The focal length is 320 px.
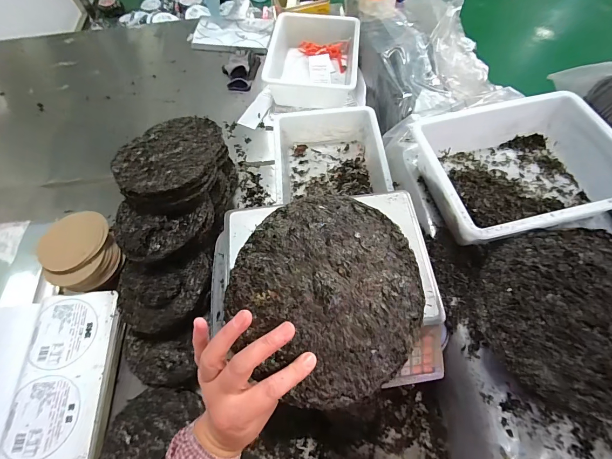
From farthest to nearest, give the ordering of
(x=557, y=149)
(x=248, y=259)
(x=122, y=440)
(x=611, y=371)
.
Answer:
(x=557, y=149) → (x=122, y=440) → (x=611, y=371) → (x=248, y=259)

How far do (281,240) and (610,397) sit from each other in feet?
1.245

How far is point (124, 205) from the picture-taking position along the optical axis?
697 mm

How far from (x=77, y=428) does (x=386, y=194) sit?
73.8 centimetres

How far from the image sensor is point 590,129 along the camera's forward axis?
2.028ft

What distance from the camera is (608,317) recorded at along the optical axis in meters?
0.346

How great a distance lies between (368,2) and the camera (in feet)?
3.477

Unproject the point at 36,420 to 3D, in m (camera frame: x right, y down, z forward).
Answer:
(-0.521, 0.371, 0.633)

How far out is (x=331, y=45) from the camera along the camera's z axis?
1108 millimetres

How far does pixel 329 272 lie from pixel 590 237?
334 millimetres

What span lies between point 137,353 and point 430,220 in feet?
2.165

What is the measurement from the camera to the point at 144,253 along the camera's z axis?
25.61 inches

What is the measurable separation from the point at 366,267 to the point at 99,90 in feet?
4.437

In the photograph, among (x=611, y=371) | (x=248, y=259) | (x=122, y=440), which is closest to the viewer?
(x=248, y=259)

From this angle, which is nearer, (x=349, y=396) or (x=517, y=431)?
(x=349, y=396)

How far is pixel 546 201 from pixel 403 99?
0.447 meters

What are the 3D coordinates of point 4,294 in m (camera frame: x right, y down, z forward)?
(-0.825, 0.178, 0.891)

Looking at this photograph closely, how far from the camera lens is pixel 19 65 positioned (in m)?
1.520

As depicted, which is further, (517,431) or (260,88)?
(260,88)

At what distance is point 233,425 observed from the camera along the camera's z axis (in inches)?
10.73

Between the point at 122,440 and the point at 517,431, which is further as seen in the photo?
the point at 122,440

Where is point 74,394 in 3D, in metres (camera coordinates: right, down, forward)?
(-0.465, 0.331, 0.653)

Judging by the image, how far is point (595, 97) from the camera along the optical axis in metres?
0.687
